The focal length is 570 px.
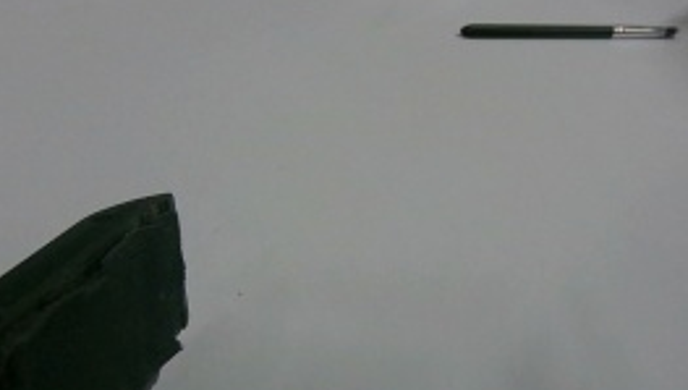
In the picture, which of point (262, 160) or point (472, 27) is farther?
point (472, 27)

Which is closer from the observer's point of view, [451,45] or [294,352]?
[294,352]

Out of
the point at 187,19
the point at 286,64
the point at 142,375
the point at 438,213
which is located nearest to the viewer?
the point at 142,375

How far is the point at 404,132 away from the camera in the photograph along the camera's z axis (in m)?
0.255

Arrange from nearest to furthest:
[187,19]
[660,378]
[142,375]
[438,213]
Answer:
1. [142,375]
2. [660,378]
3. [438,213]
4. [187,19]

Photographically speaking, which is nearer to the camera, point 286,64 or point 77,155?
point 77,155

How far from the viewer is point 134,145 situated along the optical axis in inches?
9.31

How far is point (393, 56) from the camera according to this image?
0.306 metres

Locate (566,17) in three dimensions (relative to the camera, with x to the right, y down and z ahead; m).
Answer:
(0.148, -0.119, 0.364)

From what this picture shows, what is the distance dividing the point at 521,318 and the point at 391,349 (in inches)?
1.81

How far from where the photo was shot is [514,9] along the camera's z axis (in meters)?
0.366

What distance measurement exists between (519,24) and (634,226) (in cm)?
16.7

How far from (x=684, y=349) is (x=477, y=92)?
157mm

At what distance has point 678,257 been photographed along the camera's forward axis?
0.678 feet

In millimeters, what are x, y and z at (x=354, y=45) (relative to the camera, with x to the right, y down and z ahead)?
(6, -81, 312)

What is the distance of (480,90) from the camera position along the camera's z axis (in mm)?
287

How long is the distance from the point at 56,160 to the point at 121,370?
0.173 metres

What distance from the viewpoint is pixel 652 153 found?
0.257 metres

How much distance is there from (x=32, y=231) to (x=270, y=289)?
82 mm

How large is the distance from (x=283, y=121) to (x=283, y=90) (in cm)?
2.5

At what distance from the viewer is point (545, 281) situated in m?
0.194

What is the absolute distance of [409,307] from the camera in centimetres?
18.3

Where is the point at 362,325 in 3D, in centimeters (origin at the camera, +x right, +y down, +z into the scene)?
(0.6, 4.1, 17.8)
